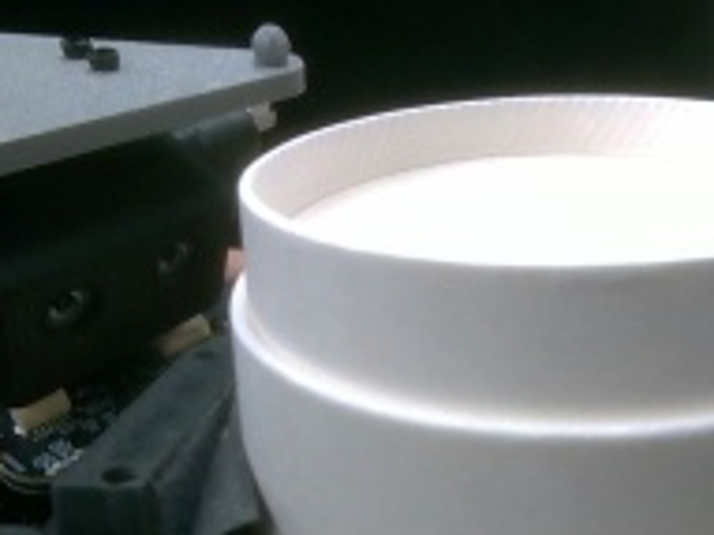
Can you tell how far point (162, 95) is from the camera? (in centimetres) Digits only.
12

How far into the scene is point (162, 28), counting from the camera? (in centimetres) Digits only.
115

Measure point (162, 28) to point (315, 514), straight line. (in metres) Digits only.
1.16

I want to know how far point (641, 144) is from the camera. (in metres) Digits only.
0.09

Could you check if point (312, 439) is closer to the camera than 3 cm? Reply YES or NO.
NO

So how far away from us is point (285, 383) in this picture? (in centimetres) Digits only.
6

